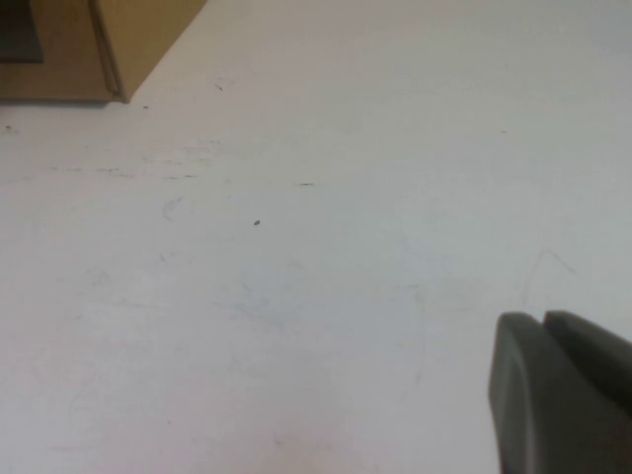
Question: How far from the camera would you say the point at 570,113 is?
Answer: 0.422 meters

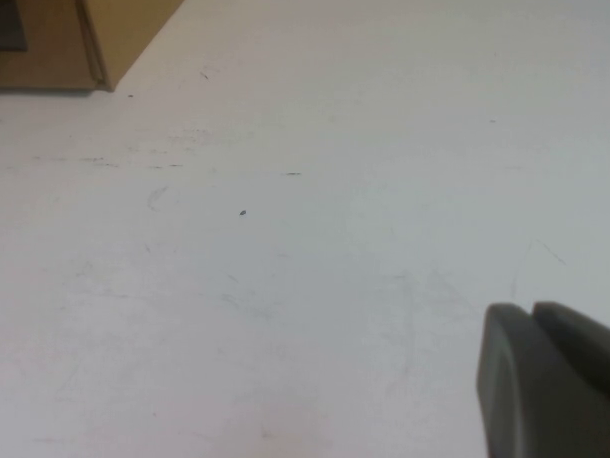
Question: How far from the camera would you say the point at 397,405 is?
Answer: 0.249 meters

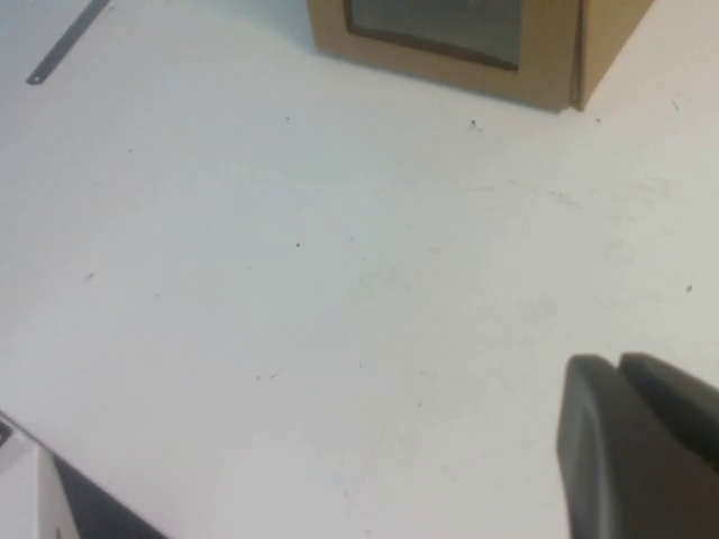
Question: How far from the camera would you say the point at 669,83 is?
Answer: 0.569 meters

